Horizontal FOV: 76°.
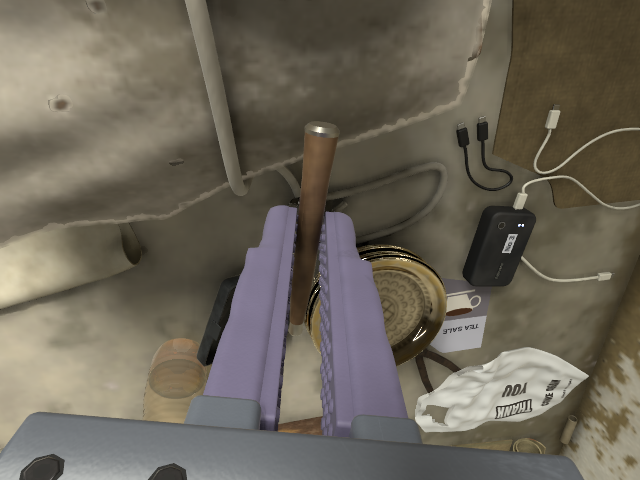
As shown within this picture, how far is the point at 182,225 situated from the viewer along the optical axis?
42.8 centimetres

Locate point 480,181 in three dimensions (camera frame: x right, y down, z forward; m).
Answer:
(0.186, -0.068, 0.477)

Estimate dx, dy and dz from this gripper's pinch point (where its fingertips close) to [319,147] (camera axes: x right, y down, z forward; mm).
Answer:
(4, -27, -24)

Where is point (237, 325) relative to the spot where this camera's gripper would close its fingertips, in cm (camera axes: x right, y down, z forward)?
(-1.5, 2.5, -7.3)

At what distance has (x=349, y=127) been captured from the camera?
246mm

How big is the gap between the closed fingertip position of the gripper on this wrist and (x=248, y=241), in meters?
0.29

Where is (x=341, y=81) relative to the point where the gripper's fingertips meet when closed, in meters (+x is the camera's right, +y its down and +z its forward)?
(0.016, -0.082, 0.057)

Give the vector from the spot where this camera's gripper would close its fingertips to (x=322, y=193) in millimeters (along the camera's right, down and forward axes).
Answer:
(5, -12, -14)

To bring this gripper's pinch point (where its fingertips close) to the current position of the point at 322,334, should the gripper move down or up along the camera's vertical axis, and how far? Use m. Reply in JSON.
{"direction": "down", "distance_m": 0.031}

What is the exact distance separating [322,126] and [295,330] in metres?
0.09

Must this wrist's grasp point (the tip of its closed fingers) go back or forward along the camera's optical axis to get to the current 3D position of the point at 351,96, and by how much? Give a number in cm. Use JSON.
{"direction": "forward", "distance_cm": 6.3}

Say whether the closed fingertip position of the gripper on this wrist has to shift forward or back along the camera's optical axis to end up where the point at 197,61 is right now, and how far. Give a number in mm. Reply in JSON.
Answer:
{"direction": "forward", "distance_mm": 35}

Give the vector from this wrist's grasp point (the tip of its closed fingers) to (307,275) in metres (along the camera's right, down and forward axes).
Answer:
(-0.001, 0.020, 0.002)

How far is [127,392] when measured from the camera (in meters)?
0.52

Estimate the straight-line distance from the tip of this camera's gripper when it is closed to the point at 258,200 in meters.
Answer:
0.27

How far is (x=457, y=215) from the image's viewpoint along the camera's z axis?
19.40 inches

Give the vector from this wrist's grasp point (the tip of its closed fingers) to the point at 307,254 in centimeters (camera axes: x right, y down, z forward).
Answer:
(0.0, 1.1, -0.3)

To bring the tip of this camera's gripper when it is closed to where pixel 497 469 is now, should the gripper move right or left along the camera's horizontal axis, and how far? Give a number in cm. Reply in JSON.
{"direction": "right", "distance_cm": 3.0}
